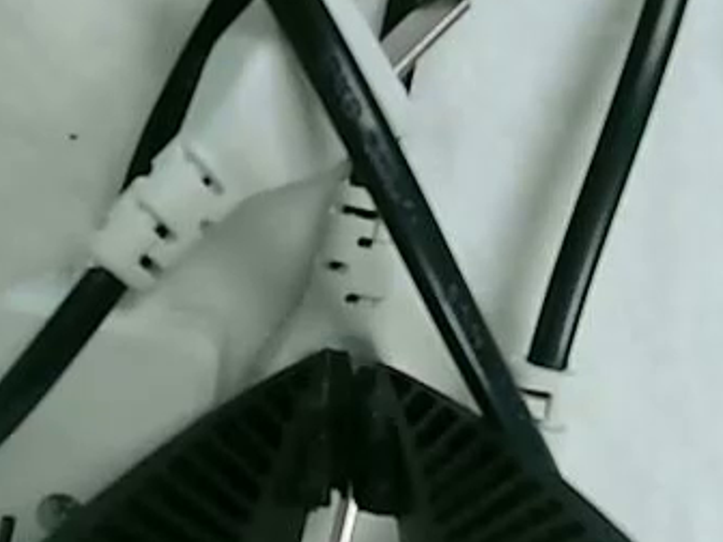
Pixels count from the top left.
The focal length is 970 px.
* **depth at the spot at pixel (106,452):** 12 centimetres.
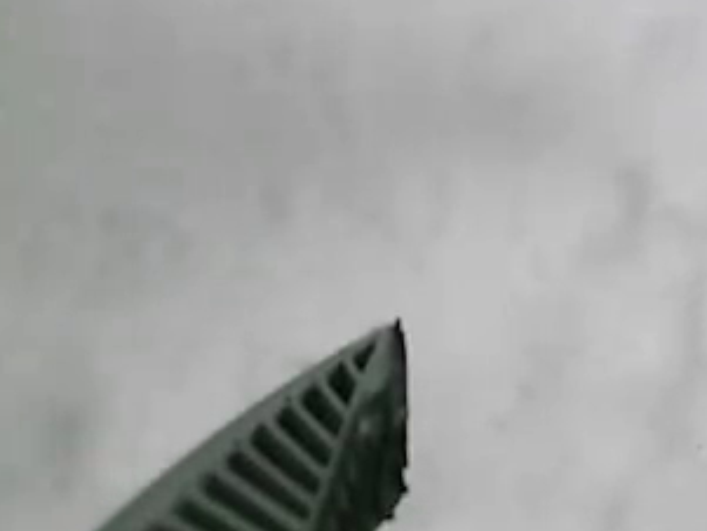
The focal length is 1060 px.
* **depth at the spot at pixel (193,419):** 17 centimetres.
